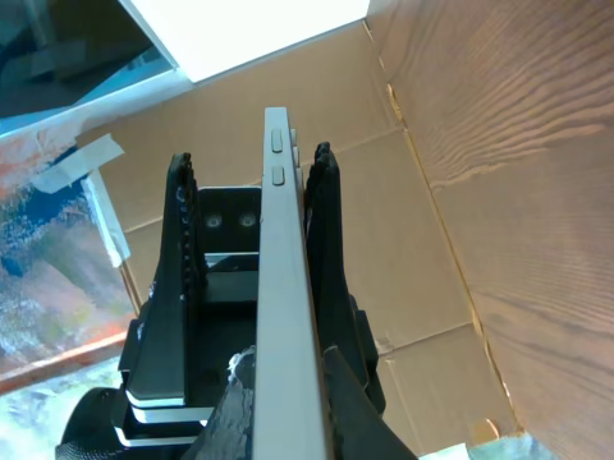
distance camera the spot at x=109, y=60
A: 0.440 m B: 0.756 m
B
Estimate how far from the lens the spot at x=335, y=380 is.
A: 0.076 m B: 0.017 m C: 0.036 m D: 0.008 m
A
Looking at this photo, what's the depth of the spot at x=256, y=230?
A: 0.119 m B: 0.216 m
B
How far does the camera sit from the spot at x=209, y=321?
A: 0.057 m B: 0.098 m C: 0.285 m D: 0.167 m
D
